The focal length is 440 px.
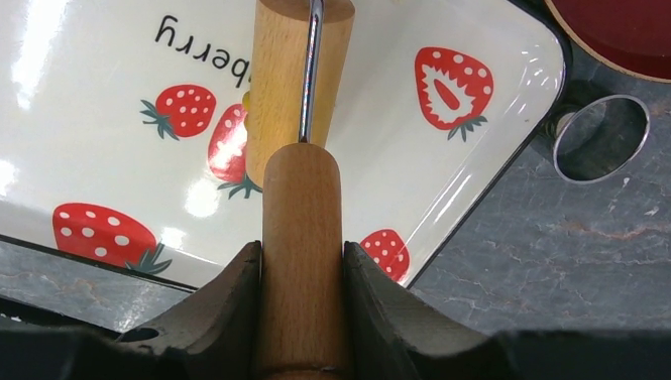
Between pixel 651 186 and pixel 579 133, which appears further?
pixel 651 186

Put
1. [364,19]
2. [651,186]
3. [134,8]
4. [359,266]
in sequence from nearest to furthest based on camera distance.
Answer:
1. [359,266]
2. [134,8]
3. [364,19]
4. [651,186]

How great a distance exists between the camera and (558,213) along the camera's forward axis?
1.155ft

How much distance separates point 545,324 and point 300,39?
14.99 inches

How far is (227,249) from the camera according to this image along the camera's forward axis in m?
0.31

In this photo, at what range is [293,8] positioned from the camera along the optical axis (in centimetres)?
16.9

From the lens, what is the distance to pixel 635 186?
1.153 ft

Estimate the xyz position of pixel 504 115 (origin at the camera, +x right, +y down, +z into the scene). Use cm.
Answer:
(10.9, -4.9, 29.3)

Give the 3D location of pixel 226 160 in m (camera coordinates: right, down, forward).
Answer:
(-0.070, -0.019, 0.275)

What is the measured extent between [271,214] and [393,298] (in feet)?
0.19

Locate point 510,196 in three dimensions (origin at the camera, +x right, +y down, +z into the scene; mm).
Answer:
(130, 5, 335)

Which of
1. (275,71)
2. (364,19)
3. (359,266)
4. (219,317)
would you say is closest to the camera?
(219,317)

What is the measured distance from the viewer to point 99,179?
26.6 cm

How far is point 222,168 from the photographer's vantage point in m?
0.28

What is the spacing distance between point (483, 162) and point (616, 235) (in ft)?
0.52

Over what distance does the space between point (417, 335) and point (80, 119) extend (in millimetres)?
246

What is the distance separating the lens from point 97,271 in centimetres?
30.6

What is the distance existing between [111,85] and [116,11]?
0.132 feet

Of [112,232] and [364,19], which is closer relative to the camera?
[364,19]

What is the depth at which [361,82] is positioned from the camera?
265mm

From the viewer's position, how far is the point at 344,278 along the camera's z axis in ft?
0.41

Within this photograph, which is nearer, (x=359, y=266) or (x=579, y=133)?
(x=359, y=266)

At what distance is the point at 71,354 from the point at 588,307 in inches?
18.80
